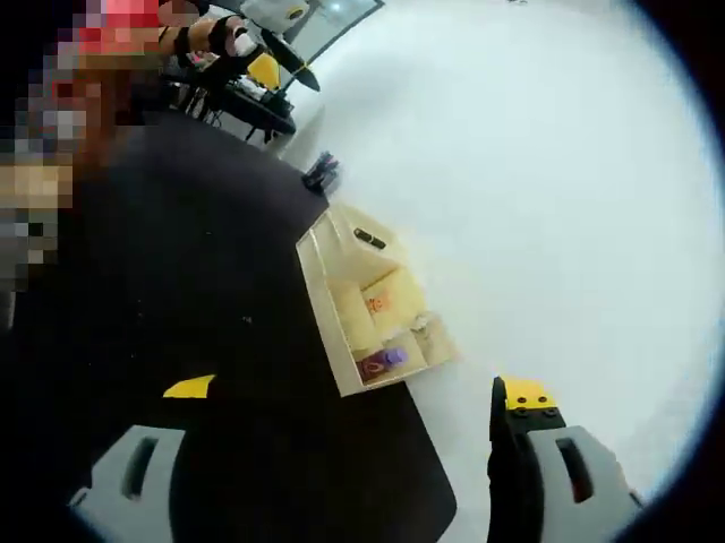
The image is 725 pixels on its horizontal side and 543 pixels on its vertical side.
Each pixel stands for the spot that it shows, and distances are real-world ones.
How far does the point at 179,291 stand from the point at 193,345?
7.9 cm

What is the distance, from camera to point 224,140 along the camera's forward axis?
57.4cm

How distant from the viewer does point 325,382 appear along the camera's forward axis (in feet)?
1.158

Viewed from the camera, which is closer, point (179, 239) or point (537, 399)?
point (537, 399)

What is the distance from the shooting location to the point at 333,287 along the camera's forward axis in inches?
18.60

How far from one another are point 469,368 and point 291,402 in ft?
1.139

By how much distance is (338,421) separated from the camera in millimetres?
315

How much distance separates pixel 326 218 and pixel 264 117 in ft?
3.726

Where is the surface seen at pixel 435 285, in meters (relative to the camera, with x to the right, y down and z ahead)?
(0.168, 0.032, 0.518)

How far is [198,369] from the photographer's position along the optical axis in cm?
21.8

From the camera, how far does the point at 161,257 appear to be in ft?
0.836

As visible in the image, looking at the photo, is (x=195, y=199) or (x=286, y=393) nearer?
(x=286, y=393)

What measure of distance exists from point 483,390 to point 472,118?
0.686 meters

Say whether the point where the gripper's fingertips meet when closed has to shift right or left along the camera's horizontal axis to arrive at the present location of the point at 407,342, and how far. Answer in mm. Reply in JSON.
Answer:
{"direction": "right", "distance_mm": 78}

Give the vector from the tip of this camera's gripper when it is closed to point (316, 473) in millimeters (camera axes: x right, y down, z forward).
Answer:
(-69, 211, 99)

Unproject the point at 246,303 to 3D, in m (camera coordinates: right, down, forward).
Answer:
(-0.176, 0.050, 0.337)

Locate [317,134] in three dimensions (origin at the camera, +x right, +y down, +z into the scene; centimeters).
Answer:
(-21.8, -69.9, 106.3)

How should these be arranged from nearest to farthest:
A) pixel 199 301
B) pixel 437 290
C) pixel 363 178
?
pixel 199 301, pixel 437 290, pixel 363 178

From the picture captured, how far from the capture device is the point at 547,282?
35.5 cm

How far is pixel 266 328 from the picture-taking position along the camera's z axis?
1.110 ft

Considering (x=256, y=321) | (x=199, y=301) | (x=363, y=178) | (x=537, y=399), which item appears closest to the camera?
(x=537, y=399)

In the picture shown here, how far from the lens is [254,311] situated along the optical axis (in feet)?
1.116

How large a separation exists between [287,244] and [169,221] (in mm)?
266

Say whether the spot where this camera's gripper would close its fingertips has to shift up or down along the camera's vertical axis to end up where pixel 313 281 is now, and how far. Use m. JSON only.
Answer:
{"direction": "up", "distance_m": 0.036}

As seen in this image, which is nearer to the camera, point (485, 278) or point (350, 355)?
point (350, 355)

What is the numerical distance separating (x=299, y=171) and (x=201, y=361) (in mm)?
797

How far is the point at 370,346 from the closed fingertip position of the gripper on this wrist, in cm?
29.9
